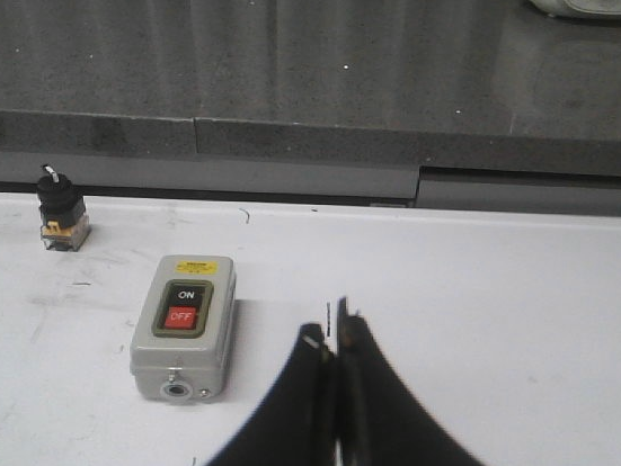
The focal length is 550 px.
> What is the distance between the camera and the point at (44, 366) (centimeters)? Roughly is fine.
40 cm.
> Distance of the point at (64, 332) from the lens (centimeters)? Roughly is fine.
43 cm.
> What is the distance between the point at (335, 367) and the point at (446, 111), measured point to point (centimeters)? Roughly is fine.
51 cm.
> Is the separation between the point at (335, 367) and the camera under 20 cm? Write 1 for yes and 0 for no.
1
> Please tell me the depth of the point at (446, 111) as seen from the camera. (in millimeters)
557 mm.
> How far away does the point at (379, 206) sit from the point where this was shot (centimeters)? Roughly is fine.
59 cm.
